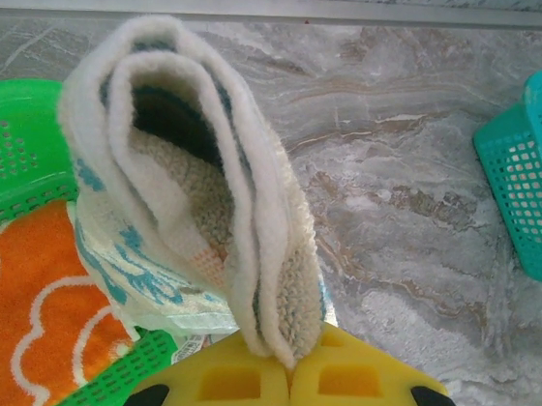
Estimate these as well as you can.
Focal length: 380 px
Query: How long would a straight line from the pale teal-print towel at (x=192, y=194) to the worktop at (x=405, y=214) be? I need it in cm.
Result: 38 cm
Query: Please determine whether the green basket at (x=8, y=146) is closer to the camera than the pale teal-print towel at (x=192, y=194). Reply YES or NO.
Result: NO
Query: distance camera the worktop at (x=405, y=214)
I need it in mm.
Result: 411 mm
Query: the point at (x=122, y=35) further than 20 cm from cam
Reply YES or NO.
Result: NO
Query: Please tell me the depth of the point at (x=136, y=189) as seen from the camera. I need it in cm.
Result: 7 cm
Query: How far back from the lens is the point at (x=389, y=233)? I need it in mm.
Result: 403 mm
